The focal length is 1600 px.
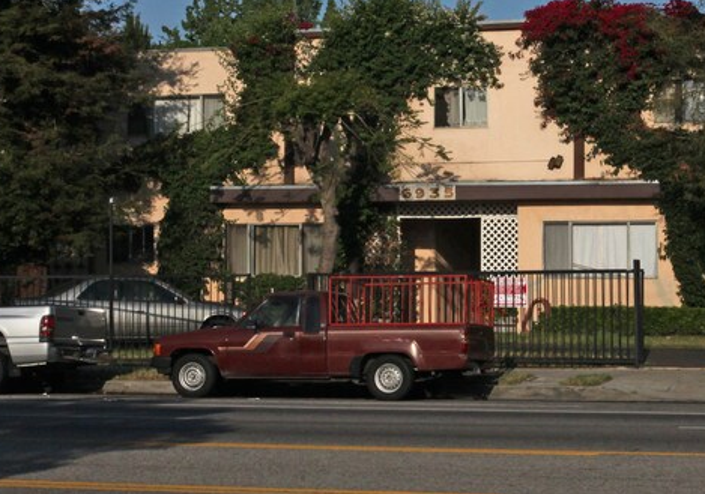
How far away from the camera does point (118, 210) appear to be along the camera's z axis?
3817 cm

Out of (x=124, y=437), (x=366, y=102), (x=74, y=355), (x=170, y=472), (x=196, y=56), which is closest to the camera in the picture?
(x=170, y=472)

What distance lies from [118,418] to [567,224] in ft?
60.0

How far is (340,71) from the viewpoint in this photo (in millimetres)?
35453

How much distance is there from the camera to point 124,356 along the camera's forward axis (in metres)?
28.1

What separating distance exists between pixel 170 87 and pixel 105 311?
12.6m

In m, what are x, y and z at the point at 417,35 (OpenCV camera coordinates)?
(1.50, -4.90, 36.77)

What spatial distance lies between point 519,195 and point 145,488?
23.7 meters

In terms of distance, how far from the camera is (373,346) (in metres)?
22.7

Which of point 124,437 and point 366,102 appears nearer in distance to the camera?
point 124,437

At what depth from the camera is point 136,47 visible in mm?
35825

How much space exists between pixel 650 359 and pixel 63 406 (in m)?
10.4

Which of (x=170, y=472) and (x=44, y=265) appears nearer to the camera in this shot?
(x=170, y=472)

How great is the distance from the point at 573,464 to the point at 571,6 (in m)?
23.0

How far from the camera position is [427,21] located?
36.6m

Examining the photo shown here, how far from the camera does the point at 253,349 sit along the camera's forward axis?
23093 mm

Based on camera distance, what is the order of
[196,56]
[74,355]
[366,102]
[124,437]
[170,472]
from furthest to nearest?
[196,56] → [366,102] → [74,355] → [124,437] → [170,472]

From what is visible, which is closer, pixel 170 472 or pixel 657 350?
pixel 170 472

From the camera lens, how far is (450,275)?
2351 cm

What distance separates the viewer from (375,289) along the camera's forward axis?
23.4 meters

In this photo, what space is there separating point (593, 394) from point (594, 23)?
1391cm

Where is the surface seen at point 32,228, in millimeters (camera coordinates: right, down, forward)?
(-6769, -383, 33710)

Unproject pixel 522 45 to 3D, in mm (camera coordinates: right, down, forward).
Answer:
(3860, -4577, 36147)
